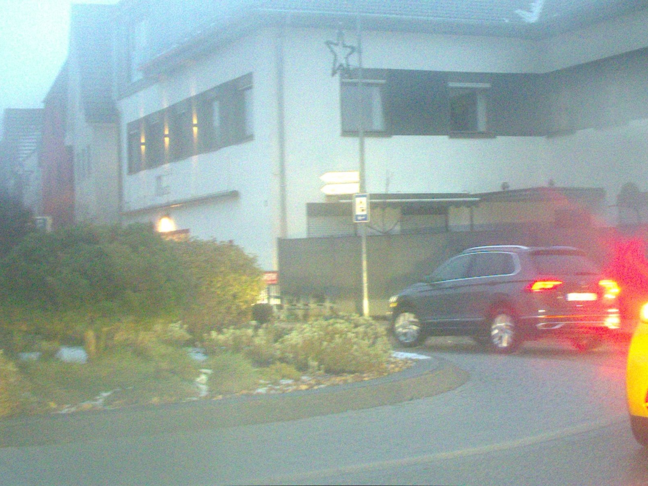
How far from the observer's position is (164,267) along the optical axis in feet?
37.2

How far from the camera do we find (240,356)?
1184 cm

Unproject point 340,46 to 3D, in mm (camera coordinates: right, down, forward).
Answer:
(413, -4916, 34960)

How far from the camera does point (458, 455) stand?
9.05m

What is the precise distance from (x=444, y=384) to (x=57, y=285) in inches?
149

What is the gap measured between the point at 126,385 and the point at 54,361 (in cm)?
65

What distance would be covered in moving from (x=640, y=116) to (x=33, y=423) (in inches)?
1027

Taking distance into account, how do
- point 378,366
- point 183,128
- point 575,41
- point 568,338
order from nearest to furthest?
point 378,366, point 568,338, point 575,41, point 183,128

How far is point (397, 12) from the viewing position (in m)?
34.9

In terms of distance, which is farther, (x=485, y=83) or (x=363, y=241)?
(x=485, y=83)

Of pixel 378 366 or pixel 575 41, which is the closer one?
pixel 378 366

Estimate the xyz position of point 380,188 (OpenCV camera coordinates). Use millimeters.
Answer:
(1299, -1236, 31575)

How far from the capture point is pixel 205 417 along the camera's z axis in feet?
33.7

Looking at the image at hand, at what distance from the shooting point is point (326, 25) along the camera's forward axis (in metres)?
34.6

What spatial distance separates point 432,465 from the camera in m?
8.86

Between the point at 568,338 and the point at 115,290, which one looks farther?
the point at 568,338

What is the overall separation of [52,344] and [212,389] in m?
2.71

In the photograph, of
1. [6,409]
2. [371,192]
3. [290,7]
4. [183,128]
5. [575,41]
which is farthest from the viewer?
[183,128]

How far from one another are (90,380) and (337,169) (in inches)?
850

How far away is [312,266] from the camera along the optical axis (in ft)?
110

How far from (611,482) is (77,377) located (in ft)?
14.8

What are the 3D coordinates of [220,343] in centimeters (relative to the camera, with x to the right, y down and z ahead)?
(-98, 94, 1315)

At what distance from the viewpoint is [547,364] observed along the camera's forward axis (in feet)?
55.6
